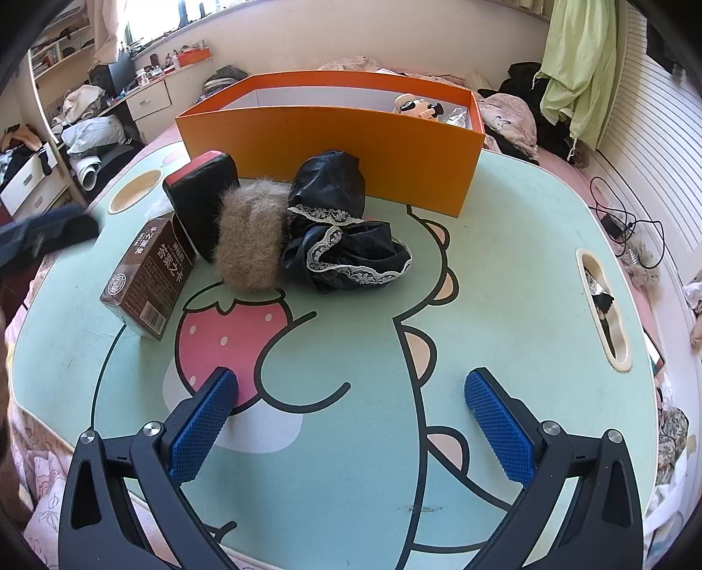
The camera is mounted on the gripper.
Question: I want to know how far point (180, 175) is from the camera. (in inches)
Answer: Depth: 4.3in.

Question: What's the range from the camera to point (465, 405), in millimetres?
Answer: It's 105mm away.

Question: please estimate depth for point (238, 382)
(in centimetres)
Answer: About 11.2cm.

